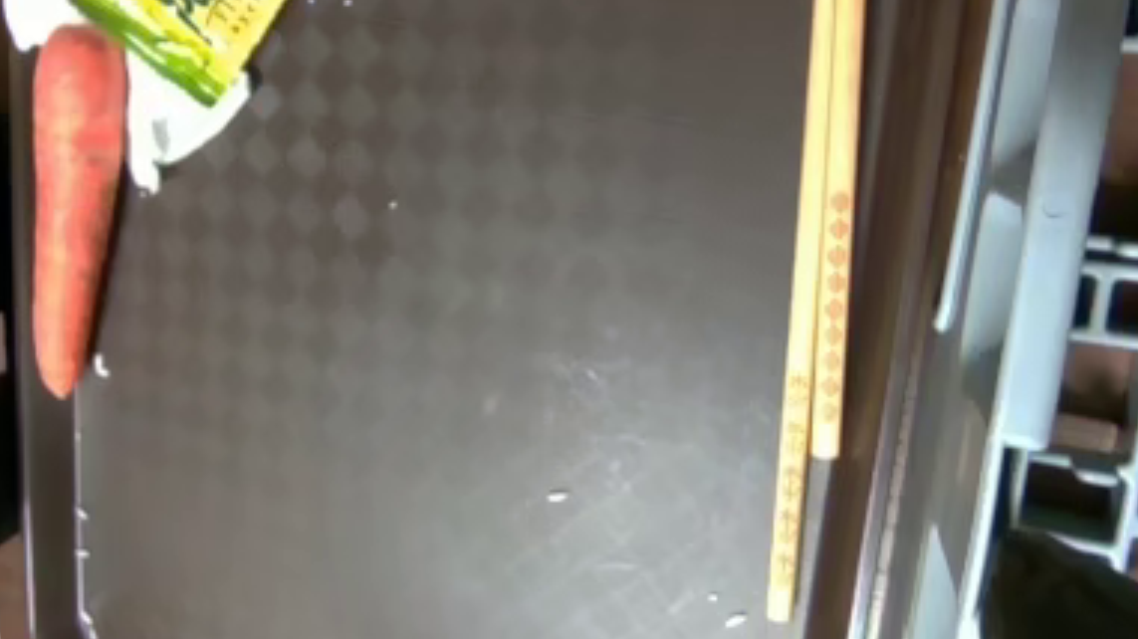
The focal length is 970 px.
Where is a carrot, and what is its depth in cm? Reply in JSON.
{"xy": [79, 88], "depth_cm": 31.5}
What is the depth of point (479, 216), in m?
0.293
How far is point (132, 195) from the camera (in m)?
0.342
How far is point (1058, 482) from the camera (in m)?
0.236
